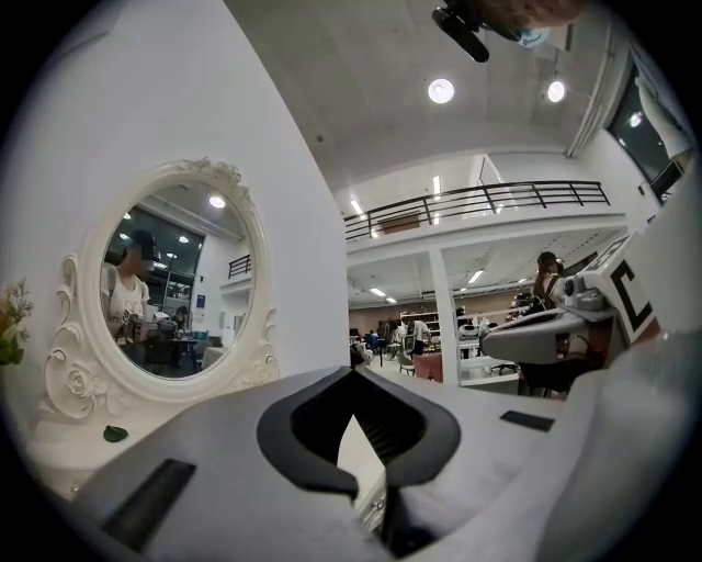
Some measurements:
- pixel 341,357 camera depth: 1.08 m
- pixel 473,301 distance from lens: 4.24 m
- which nearer pixel 426,362 vs pixel 353,202: Pixel 426,362
- pixel 239,284 depth value: 0.51 m
- distance from camera to pixel 365,127: 3.16 m
- pixel 296,192 distance from lens: 0.86 m
- d(pixel 341,357, pixel 473,301): 4.84 m
